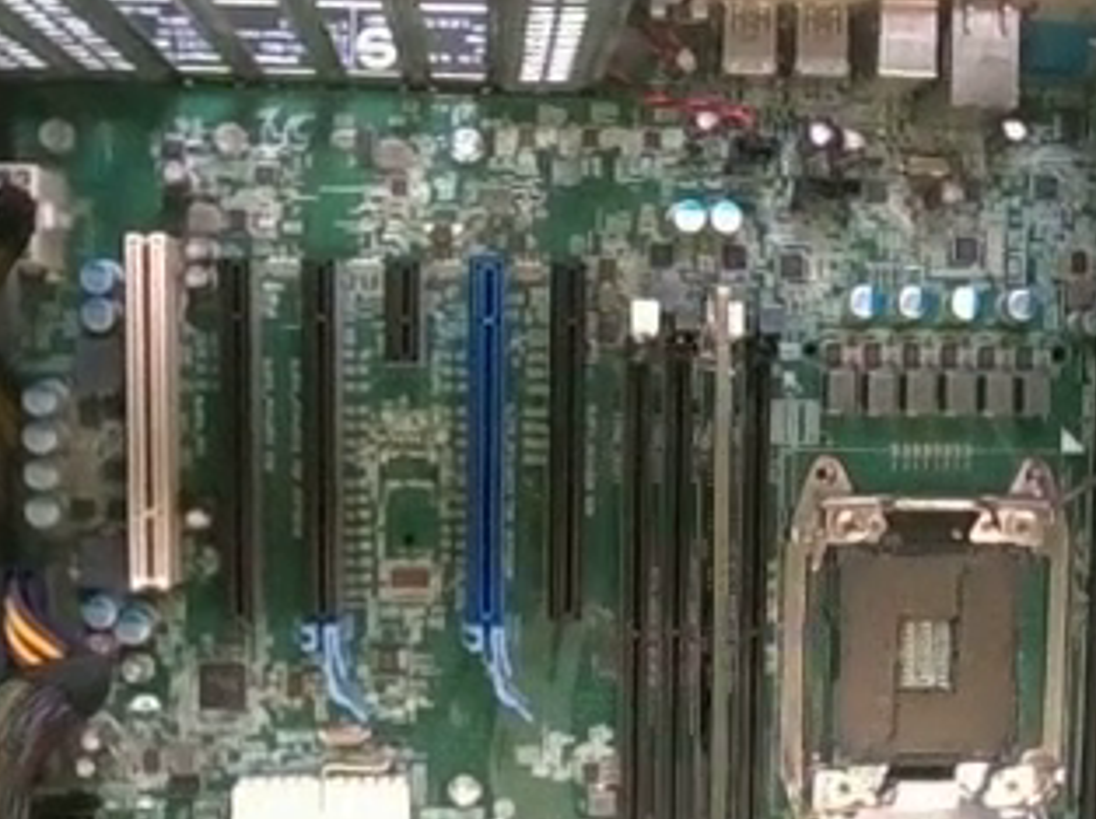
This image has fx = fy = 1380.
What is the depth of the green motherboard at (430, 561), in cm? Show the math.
Actual span ≈ 26.9 cm
Endpoints: (41, 584), (1082, 524)
Span in pixels = √((1082 − 41)² + (584 − 524)²) = 1043 px
Depth = focal length × actual span / span in pixels = 1380 × 26.9 / 1043 = 35.6 cm
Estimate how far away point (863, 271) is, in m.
0.356
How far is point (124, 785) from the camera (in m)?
0.354
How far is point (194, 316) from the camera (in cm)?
34.3
